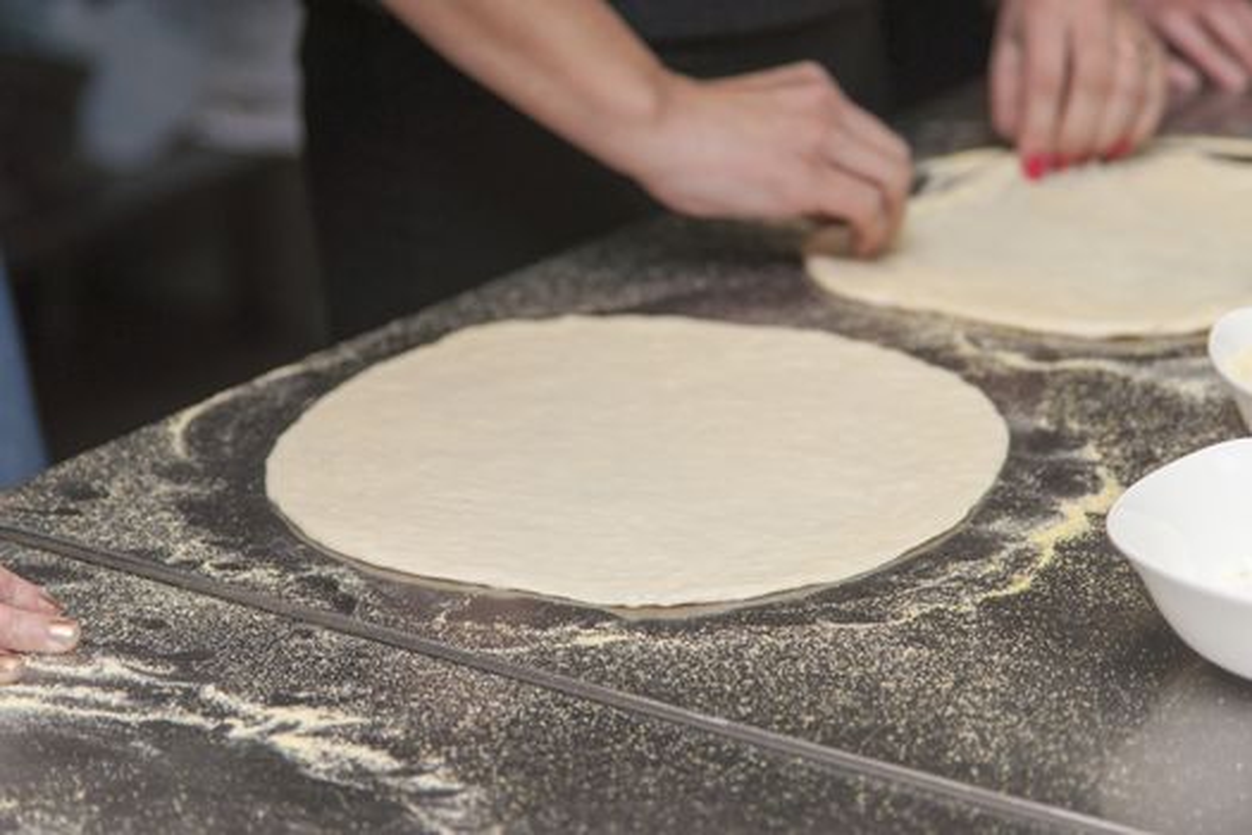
i need the depth for the round flattened dough at (x=640, y=461)
Give it in m. Round it. Number only.
1.4
How big is the round flattened dough at (x=640, y=461) along its longest side, in m? Round it. Number only.
0.3
